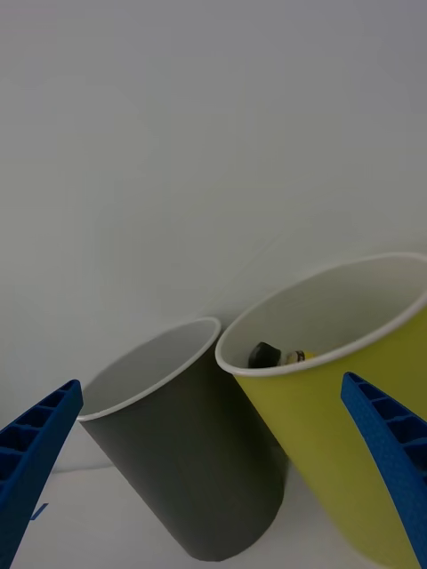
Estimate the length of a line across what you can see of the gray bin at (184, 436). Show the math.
True size ≈ 28.4 cm
Edge pixels: (134, 349), (259, 536)
Apparent size = √((259 - 134)² + (536 - 349)²) = 225 px
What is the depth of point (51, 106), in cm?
48.0
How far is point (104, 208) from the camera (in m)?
0.497
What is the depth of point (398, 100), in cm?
31.8
